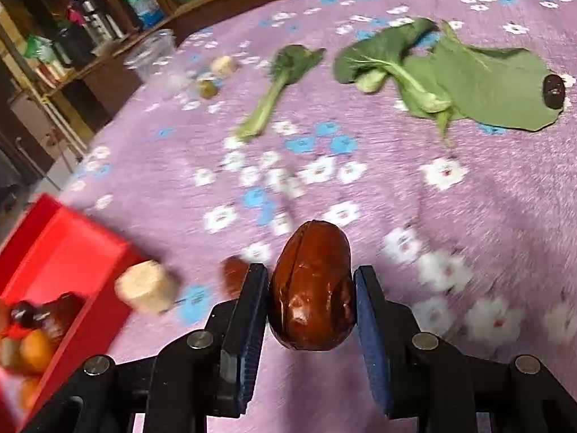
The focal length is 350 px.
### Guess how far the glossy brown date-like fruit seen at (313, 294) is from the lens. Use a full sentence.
The z-distance from the camera to the glossy brown date-like fruit seen at (313, 294) is 107 millimeters.

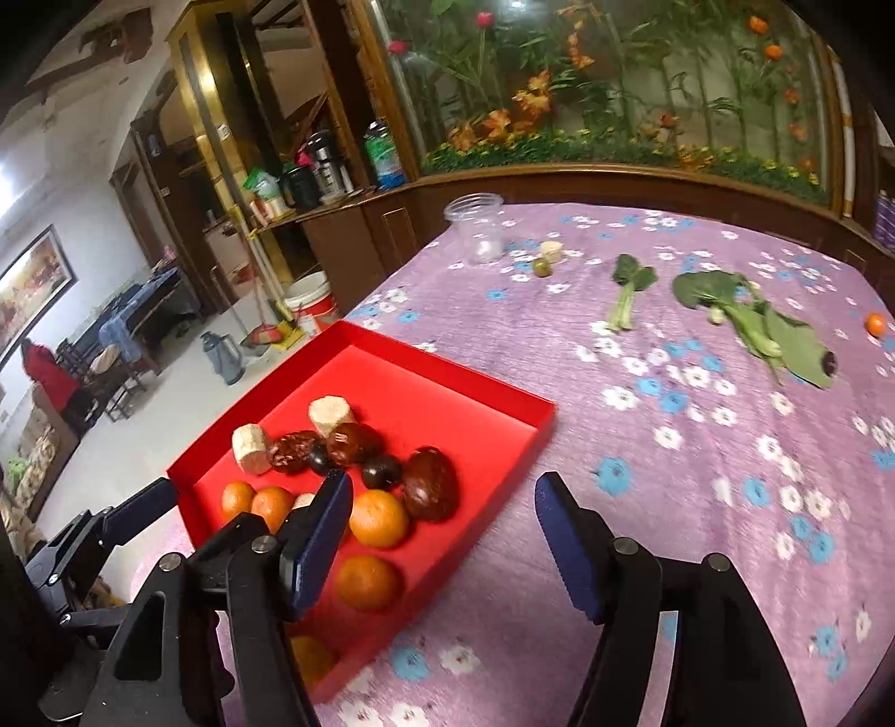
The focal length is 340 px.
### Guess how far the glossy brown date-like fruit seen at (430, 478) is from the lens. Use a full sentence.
The z-distance from the camera to the glossy brown date-like fruit seen at (430, 478) is 194 millimeters.

